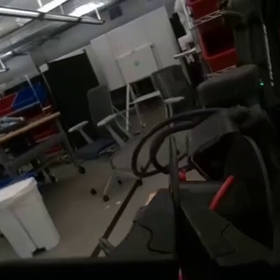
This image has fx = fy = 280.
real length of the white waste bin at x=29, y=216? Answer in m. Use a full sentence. At its longest, the white waste bin at x=29, y=216 measures roughly 0.62 m.
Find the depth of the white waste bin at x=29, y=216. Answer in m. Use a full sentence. From where the picture was taken, the white waste bin at x=29, y=216 is about 2.27 m away.
